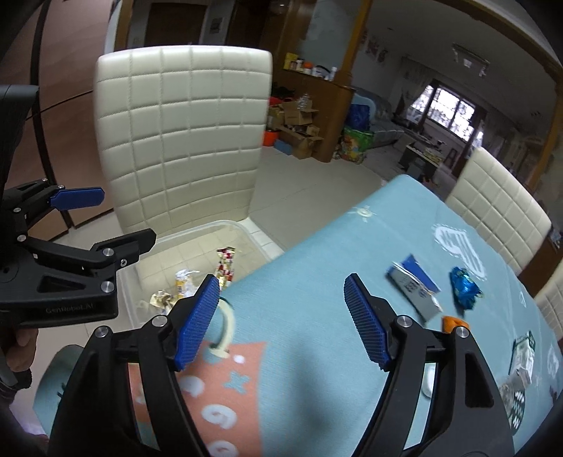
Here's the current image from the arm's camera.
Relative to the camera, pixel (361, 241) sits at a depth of 11 in.
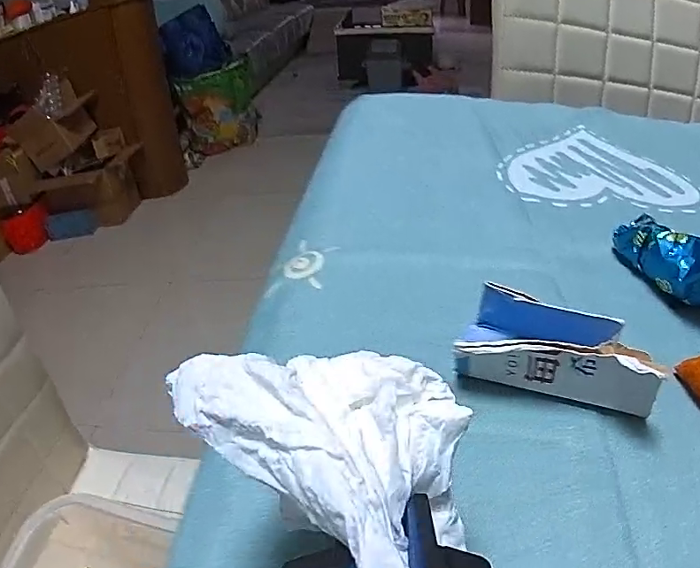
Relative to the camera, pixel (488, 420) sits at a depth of 8 in.
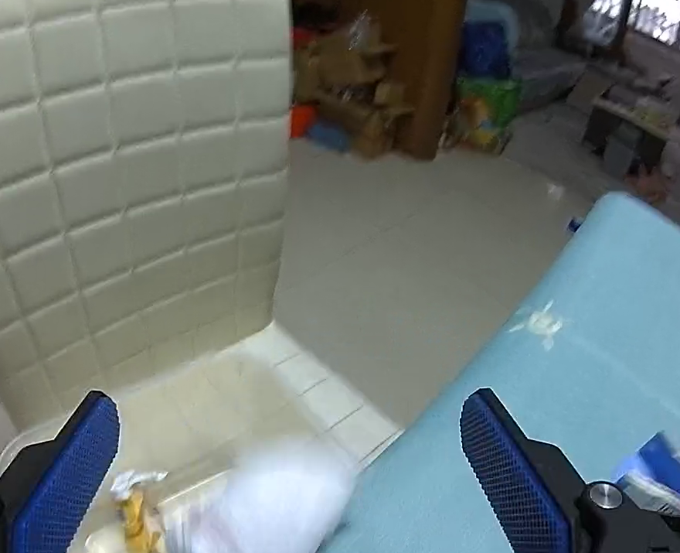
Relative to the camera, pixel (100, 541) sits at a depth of 15 in.
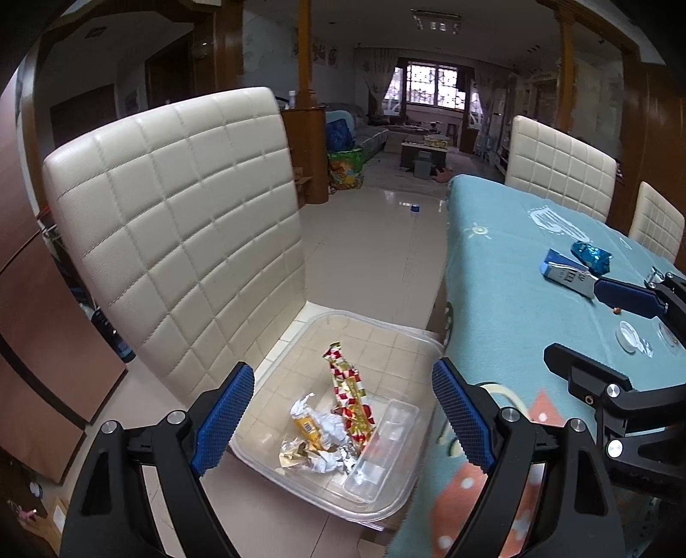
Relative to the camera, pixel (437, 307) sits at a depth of 30 in.
